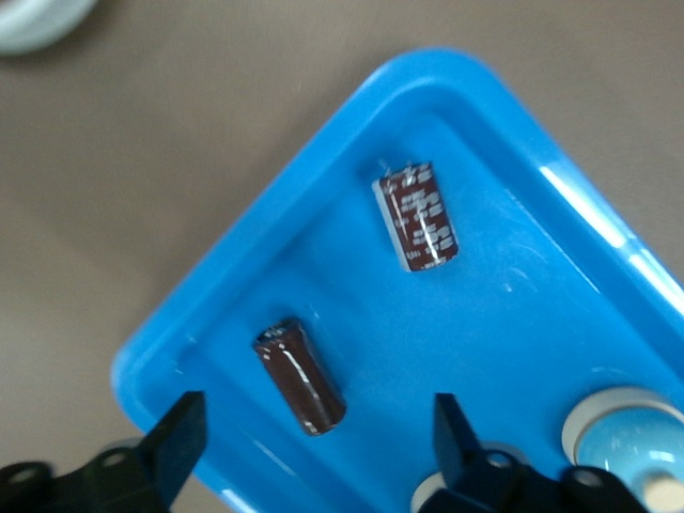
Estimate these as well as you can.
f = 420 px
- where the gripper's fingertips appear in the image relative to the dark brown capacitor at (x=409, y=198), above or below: Below.
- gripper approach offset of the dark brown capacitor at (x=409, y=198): 1.1 inches.
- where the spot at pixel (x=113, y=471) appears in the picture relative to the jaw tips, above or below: Below.
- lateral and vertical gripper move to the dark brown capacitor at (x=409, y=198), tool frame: Right 1.5 inches; up 3.5 inches.
